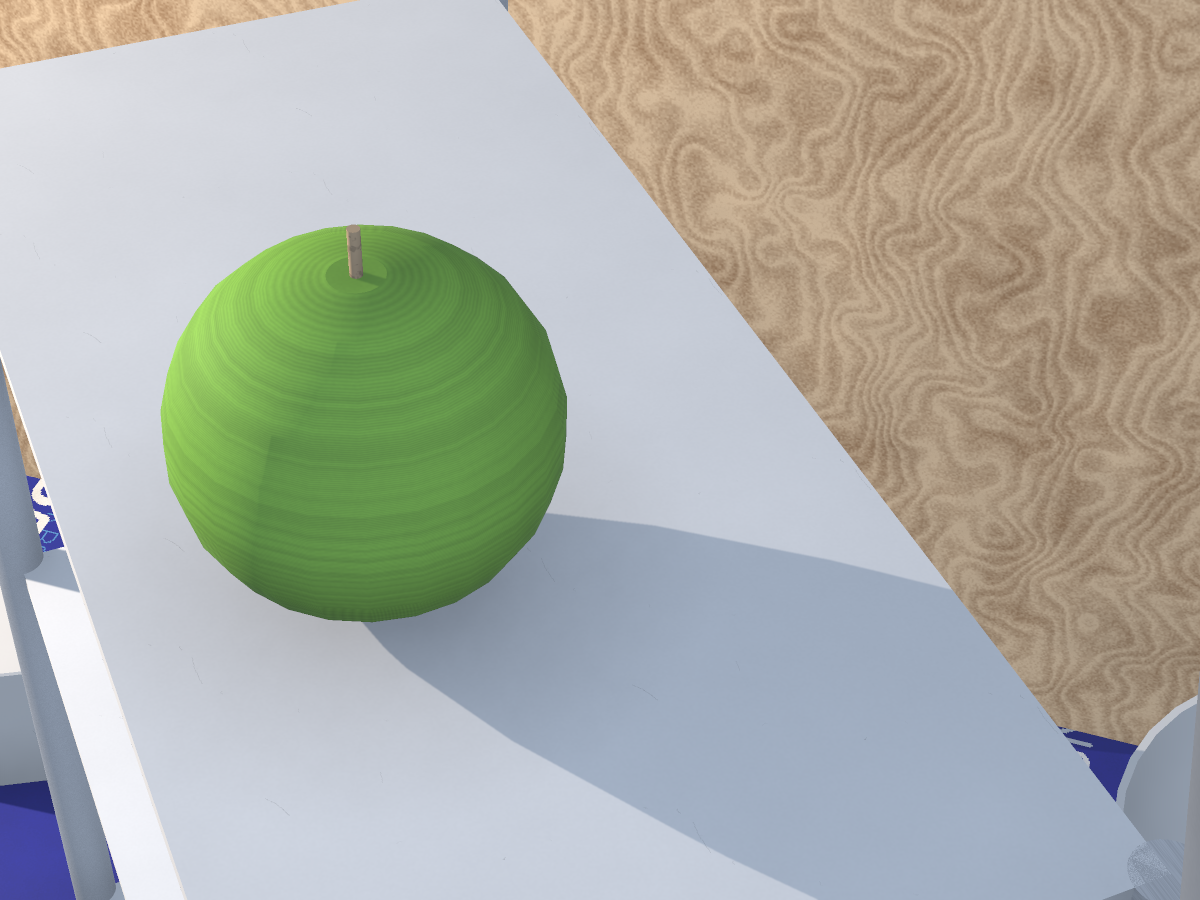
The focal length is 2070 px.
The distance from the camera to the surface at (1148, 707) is 129.8 centimetres.
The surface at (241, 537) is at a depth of 37.3 centimetres.
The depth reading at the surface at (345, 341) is 36.4 centimetres.
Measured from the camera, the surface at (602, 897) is 36.0 centimetres away.
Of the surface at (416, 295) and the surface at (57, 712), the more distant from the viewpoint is the surface at (57, 712).
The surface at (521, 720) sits 39.0 centimetres from the camera.
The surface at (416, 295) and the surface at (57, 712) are 38.5 centimetres apart.
